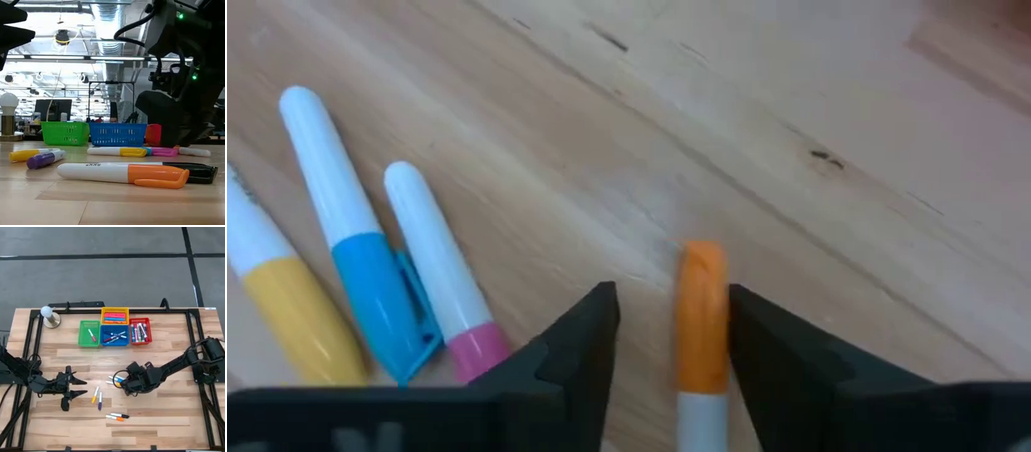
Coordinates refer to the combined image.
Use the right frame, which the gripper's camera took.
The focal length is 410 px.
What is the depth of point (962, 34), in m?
0.129
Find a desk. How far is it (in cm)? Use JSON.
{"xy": [830, 114], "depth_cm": 11.9}
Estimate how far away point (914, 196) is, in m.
0.116
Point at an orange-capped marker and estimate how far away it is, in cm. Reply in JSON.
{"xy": [700, 329], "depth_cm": 9.5}
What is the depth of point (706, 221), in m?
0.109
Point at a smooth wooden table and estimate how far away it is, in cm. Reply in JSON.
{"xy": [793, 114], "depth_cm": 11.8}
